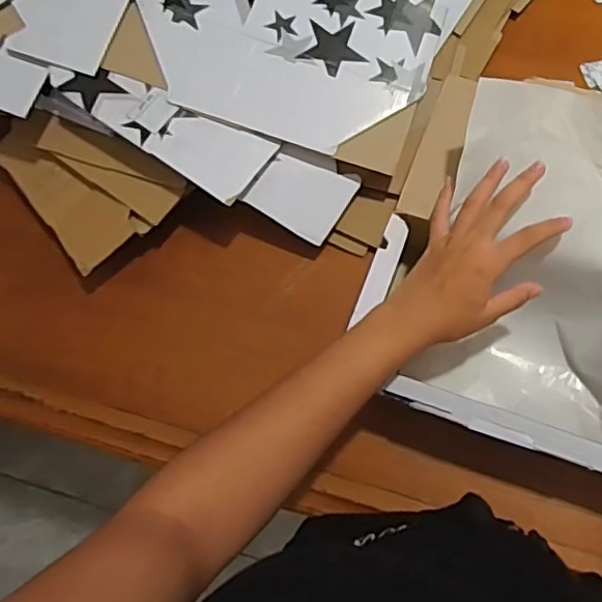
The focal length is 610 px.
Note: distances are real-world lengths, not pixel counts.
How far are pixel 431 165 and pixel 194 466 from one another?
29.6 centimetres

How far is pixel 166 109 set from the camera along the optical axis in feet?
1.92

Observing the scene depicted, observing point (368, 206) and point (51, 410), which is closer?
point (368, 206)

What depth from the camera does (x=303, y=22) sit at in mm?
571

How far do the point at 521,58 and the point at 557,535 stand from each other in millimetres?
480

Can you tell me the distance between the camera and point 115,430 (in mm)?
661

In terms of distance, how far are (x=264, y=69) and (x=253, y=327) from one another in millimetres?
247

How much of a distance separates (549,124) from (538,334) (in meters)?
0.20

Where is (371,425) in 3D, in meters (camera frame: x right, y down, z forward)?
(0.074, 0.108, 0.580)

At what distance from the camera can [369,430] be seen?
58.0 centimetres

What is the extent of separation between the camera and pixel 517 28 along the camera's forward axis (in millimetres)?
624

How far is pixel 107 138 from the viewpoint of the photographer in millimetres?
637

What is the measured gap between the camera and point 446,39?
608mm

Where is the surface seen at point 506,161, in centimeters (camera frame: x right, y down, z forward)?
(16.4, -11.1, 45.1)

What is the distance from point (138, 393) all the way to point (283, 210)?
8.64 inches

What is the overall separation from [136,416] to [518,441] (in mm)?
368

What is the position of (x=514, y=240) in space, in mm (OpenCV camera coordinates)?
(161, -45, 428)

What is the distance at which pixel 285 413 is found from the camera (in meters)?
0.42

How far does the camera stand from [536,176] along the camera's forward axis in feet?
1.43
